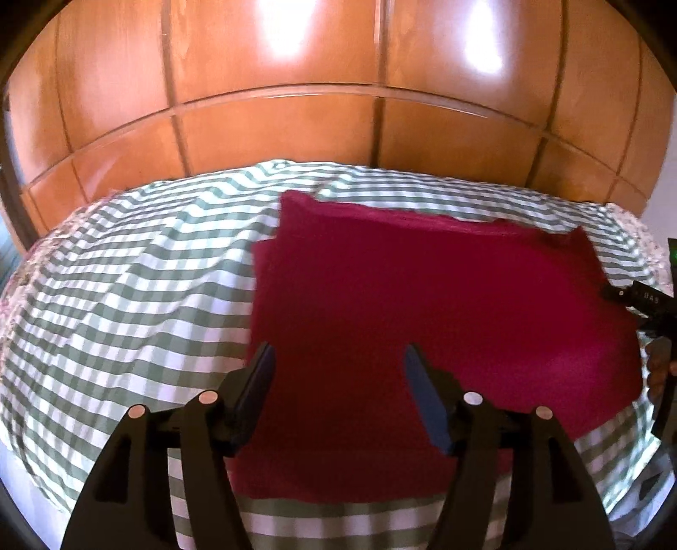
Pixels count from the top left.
- Checking: how far is the green-and-white checked bedspread at pixel 127,296 from my camera right now? Round it.
- 8 inches
- How far away does pixel 296,361 sit from the point where this was shot? Round it.
- 6 inches
- Please determine how far apart the dark red cloth at pixel 423,296 and the green-and-white checked bedspread at pixel 127,296 are. Round it.
- 12 inches
